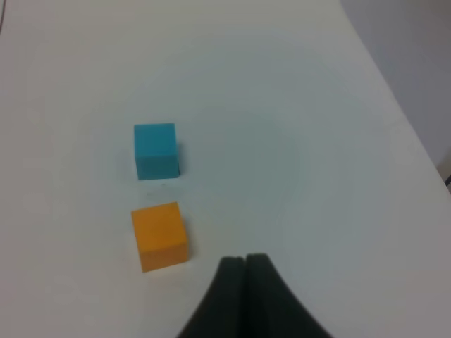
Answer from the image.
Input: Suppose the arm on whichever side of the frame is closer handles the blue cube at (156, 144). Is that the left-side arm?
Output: yes
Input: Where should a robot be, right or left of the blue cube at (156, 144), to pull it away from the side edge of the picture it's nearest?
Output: right
